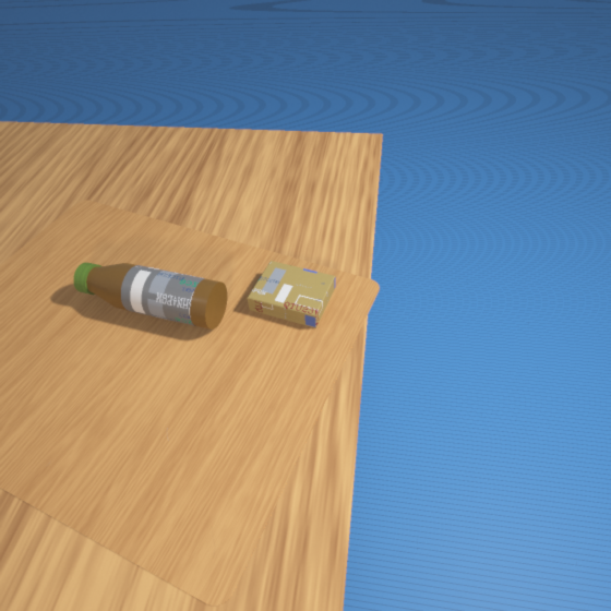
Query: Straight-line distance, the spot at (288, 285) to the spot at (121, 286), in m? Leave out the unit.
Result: 0.152
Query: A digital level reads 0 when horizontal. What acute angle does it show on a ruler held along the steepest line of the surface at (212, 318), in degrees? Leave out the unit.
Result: 90
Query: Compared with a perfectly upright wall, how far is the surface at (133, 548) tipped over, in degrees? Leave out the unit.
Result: 90
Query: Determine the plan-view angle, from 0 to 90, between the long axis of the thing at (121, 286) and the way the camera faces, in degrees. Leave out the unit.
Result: 70
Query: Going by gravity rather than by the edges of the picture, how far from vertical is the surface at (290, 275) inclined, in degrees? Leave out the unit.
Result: 90
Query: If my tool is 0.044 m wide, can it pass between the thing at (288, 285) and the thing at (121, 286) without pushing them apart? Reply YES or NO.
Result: NO
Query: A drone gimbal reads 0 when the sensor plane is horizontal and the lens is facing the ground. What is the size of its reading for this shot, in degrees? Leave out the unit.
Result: 42
